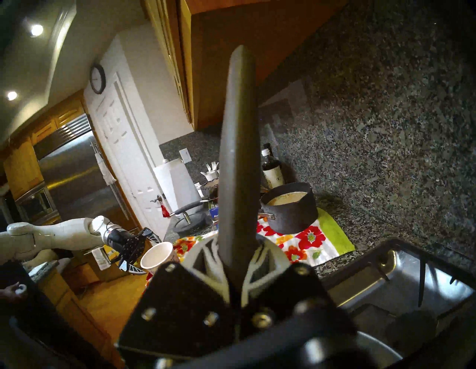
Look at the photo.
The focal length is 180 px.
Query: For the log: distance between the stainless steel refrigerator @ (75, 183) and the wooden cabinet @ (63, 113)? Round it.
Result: 89 centimeters
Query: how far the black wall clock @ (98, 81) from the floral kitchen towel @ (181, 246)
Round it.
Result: 193 centimeters
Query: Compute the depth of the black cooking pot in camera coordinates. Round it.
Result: 45 centimeters
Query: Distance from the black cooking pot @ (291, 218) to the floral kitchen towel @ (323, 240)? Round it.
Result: 9 centimeters
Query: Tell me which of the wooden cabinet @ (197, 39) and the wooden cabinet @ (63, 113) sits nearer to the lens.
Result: The wooden cabinet @ (197, 39)
